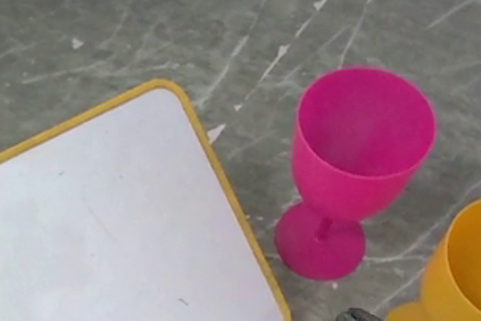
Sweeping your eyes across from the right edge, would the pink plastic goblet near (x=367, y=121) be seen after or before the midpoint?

before

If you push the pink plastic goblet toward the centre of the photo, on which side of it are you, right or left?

right

